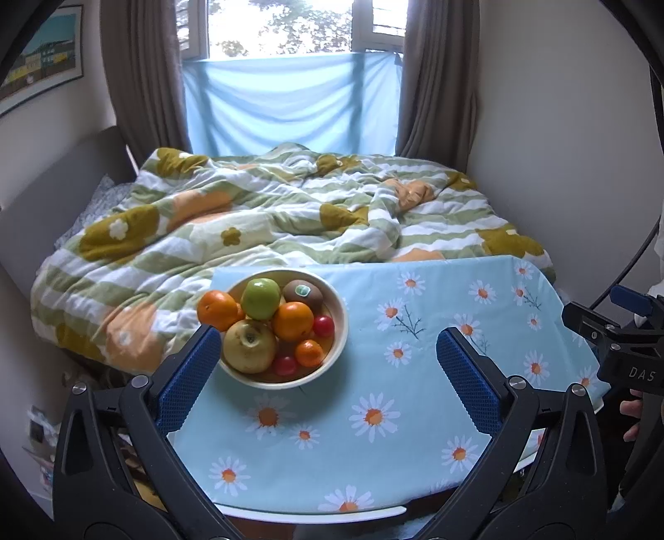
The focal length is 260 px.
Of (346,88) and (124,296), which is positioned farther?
(346,88)

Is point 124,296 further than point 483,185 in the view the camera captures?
No

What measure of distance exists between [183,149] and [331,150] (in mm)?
923

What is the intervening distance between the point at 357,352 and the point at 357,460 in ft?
0.513

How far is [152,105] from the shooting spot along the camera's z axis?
3.205 feet

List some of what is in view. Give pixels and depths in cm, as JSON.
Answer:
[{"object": "green apple", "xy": [261, 298], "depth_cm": 31.0}, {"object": "yellowish apple", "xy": [248, 345], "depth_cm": 27.9}, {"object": "kiwi", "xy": [303, 293], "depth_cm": 36.6}, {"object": "cream bowl", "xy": [338, 332], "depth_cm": 34.3}, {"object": "daisy-print tablecloth", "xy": [415, 374], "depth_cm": 31.5}]

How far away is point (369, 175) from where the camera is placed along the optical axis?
1.093m

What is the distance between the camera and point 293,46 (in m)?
1.095

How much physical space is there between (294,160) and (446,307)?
101.1 cm

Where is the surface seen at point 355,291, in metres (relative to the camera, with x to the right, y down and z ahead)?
(0.042, 0.063, 0.427)

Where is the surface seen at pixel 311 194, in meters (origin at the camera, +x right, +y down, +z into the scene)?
(-0.078, -0.245, 1.028)

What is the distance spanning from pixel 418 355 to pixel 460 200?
2.825 ft

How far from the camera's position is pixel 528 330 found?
0.349 meters

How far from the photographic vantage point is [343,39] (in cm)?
109.6

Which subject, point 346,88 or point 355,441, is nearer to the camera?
point 355,441

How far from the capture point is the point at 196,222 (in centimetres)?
78.8

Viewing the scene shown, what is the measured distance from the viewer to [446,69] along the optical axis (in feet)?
3.440

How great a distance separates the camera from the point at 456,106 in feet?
3.909
